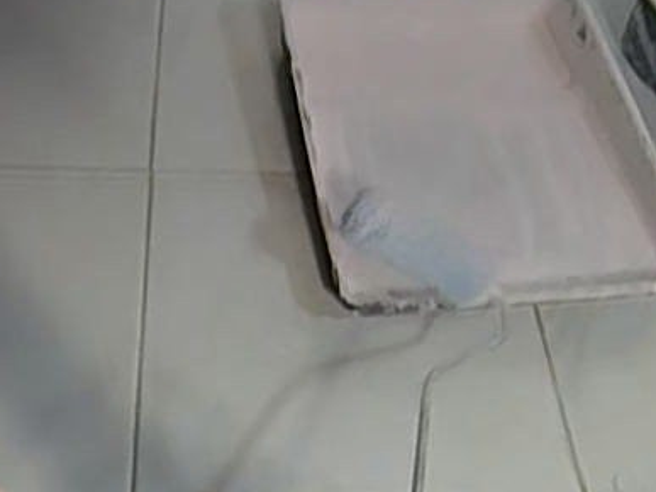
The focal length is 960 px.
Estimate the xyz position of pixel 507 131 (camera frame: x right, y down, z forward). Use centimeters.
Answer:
(16.4, -10.5, 89.5)

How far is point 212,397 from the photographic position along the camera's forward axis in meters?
0.682

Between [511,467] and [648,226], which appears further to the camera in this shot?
[648,226]

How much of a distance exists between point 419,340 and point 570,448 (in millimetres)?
133

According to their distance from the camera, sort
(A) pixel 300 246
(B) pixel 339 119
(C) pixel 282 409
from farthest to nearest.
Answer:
1. (B) pixel 339 119
2. (A) pixel 300 246
3. (C) pixel 282 409

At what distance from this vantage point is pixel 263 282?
753mm

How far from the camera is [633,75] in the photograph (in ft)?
3.262

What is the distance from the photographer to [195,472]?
64.1 cm

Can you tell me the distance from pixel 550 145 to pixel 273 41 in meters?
0.283

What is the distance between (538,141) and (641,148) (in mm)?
90

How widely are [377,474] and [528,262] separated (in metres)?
0.237

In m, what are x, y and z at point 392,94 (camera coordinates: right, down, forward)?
(0.060, -0.144, 0.916)

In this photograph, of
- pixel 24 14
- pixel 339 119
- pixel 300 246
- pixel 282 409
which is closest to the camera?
pixel 282 409

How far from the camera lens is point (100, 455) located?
0.639 m

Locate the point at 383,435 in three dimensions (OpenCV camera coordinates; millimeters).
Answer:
(39, 133, 677)

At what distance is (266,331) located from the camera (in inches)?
28.54

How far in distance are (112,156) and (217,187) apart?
0.311 ft

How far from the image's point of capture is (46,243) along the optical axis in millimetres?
773

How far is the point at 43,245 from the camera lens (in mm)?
775

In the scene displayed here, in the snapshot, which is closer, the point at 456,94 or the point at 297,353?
the point at 297,353

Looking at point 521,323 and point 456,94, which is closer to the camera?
point 521,323

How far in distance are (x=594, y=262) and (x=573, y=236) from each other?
30 millimetres

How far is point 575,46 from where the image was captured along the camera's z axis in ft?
3.095
